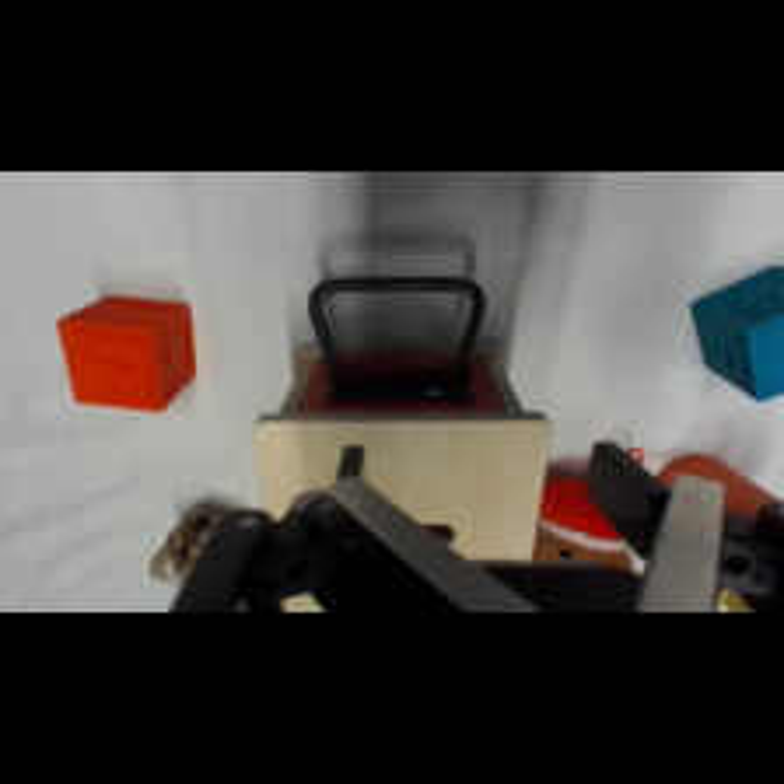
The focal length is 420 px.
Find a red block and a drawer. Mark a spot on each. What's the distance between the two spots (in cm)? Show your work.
Red block: at (127, 351), depth ≈ 26.2 cm
Drawer: at (400, 376), depth ≈ 25.9 cm
Offset across the image ≈ 17.0 cm
Depth offset = 26.2 − 25.9 = 0.3 cm
Straight-line distance = √(offset across the image² + depth offset²) = √(17.0² + 0.3²) = 17.0 cm
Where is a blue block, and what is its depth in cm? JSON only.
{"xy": [750, 330], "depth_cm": 25.6}
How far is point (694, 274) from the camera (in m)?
0.292
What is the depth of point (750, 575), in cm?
10.3
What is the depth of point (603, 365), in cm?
32.2
